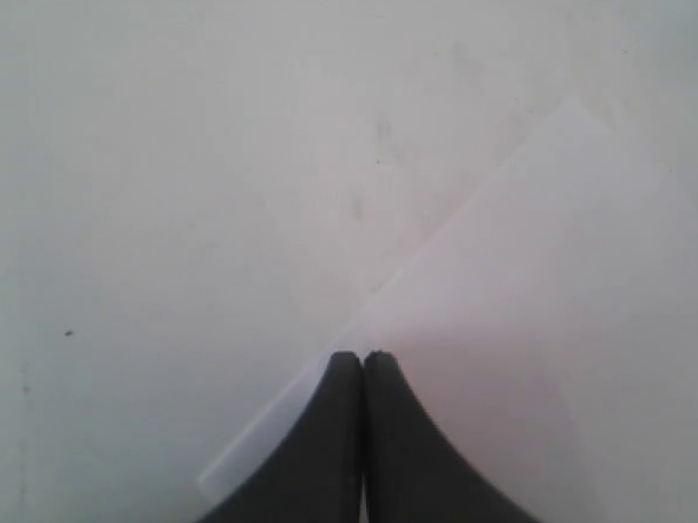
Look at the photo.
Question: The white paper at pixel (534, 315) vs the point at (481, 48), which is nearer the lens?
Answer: the white paper at pixel (534, 315)

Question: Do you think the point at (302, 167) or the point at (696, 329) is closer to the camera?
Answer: the point at (302, 167)

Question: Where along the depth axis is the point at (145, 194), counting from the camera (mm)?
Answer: 126 mm

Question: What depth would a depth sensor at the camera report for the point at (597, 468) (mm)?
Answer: 165 mm

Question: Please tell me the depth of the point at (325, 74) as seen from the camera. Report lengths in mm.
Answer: 165 mm

